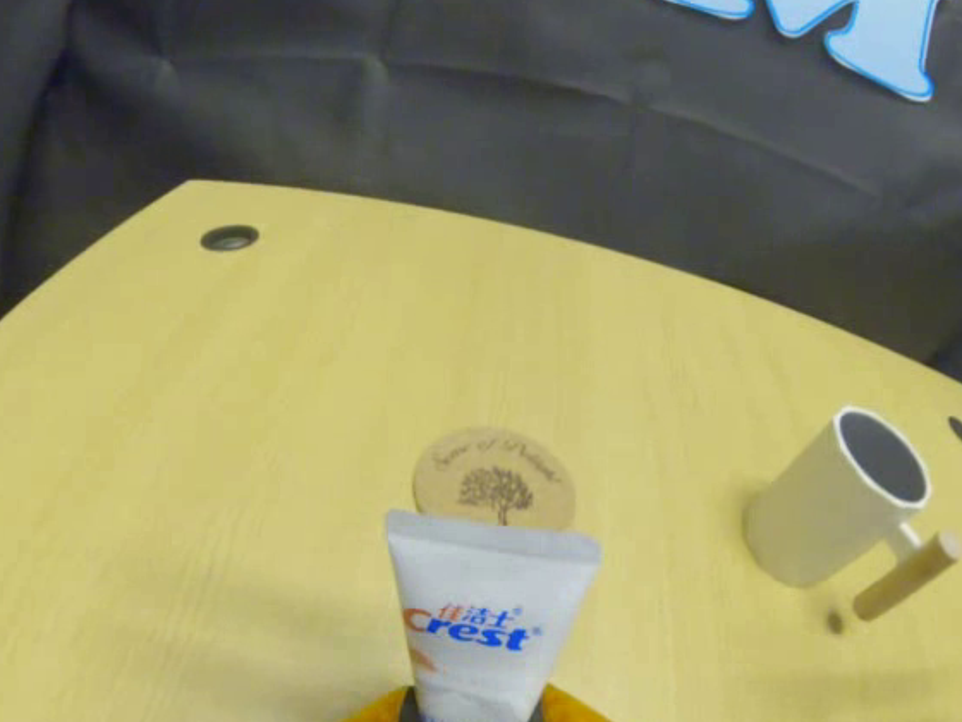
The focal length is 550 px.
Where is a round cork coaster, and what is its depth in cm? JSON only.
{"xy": [490, 478], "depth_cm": 35.9}
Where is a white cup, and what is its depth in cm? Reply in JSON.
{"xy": [840, 504], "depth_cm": 27.9}
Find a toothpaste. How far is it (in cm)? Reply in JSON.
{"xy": [490, 581], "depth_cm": 9.5}
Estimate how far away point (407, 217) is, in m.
0.637
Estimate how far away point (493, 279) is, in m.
0.554
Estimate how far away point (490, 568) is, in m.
0.094
